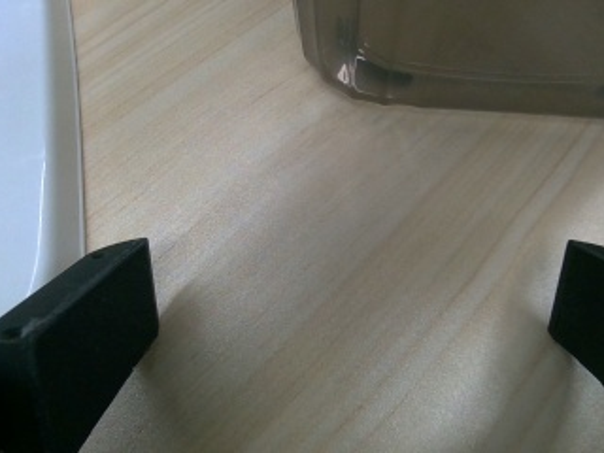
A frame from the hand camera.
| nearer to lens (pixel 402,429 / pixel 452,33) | Pixel 402,429. |
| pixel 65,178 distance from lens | 0.117 m. |
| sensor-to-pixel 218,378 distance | 0.093 m. |
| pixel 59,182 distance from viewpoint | 0.116 m. |
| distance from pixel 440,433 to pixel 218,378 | 0.051 m. |
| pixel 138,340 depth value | 0.083 m. |
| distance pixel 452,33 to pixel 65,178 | 0.131 m. |
